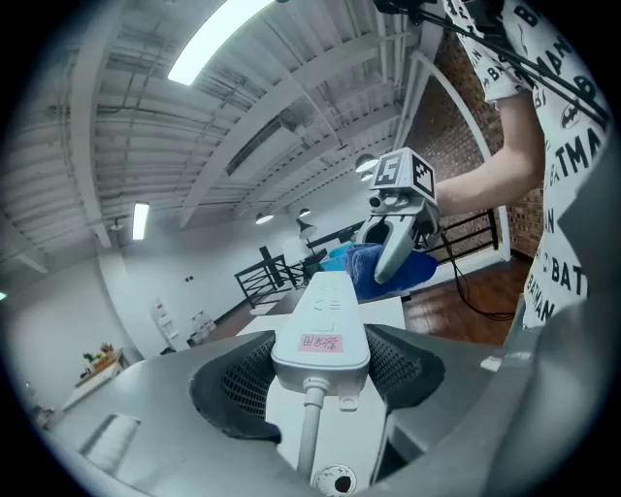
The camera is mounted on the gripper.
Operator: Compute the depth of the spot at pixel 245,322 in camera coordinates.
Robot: 272 cm
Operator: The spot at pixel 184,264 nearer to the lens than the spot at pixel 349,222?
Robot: Yes
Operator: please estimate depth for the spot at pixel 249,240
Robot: 465 cm
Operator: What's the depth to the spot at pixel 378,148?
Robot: 378 cm
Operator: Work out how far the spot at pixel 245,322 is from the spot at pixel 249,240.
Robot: 276 cm
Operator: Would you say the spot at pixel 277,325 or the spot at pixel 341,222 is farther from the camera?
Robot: The spot at pixel 341,222
